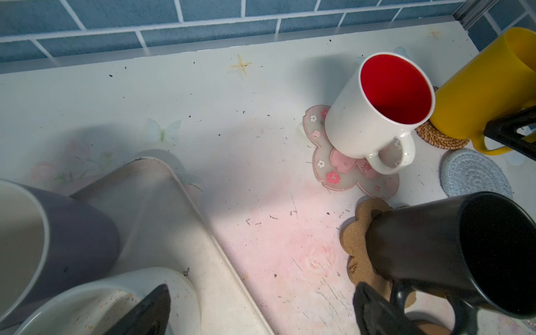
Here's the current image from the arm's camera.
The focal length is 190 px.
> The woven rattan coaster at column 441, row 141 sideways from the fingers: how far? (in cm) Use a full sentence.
To be in line with the woven rattan coaster at column 441, row 141, the fingertips should slide 26.7 centimeters right.
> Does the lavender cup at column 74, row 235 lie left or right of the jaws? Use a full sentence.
With respect to the fingers, the lavender cup at column 74, row 235 is located on the left.
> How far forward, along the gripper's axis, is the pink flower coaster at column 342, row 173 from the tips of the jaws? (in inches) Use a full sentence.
The pink flower coaster at column 342, row 173 lies ahead of the gripper tips, along the gripper axis, by 6.4 inches.
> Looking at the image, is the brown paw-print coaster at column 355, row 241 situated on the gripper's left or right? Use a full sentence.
The brown paw-print coaster at column 355, row 241 is positioned to the gripper's right.
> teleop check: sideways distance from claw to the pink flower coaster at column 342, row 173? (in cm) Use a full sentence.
The lateral offset of the pink flower coaster at column 342, row 173 from the gripper fingertips is 10.7 centimeters right.
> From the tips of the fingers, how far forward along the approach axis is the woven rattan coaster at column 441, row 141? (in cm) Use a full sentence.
Ignoring sideways offset, the woven rattan coaster at column 441, row 141 is ahead of the fingertips along the tool axis by 21.0 centimeters.
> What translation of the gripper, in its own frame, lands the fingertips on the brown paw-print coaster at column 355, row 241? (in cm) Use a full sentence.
The TCP reaches the brown paw-print coaster at column 355, row 241 after a tool-frame translation of 11.2 centimeters right, 7.6 centimeters down and 10.6 centimeters forward.
